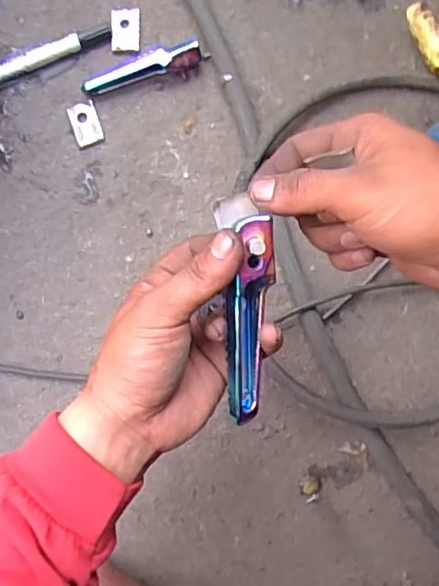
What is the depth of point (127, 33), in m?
0.495
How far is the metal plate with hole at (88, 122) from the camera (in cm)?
50.3
